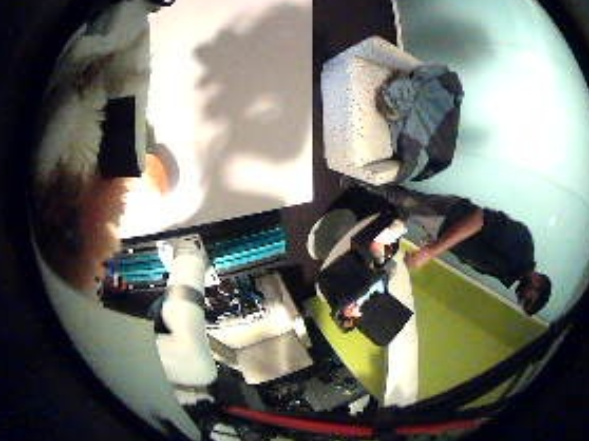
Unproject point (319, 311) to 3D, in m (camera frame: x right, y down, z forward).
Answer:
(0.290, 1.175, 1.911)

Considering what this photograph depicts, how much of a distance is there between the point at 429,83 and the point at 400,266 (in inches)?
69.53

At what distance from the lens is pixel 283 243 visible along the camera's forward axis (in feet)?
1.677

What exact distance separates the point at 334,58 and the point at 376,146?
0.642m

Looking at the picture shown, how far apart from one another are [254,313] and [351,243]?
0.715 meters

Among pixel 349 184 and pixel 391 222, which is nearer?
pixel 391 222

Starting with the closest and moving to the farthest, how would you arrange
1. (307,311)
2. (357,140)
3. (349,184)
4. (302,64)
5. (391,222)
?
(302,64), (357,140), (391,222), (349,184), (307,311)

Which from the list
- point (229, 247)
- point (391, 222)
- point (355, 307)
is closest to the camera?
point (229, 247)

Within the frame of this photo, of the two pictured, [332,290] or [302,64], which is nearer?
[302,64]

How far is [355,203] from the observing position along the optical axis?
1572 millimetres

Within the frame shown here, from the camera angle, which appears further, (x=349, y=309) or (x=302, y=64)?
(x=349, y=309)

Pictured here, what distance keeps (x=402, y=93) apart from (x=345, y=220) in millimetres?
1253

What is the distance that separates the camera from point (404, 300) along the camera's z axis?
1.261 m

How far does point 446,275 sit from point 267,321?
180.4 cm

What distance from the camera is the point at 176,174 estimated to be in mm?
274

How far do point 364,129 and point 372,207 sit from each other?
1.197 m

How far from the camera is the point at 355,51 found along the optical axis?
18.38 inches

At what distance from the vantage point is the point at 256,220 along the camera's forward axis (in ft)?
1.427

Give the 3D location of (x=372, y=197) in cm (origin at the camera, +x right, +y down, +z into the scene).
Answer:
(88.4, -24.1, 164.3)

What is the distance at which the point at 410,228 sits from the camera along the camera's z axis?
5.306ft

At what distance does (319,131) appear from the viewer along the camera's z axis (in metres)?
1.081

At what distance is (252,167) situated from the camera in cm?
32.9

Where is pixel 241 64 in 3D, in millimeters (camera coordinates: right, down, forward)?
(-120, -300, 211)
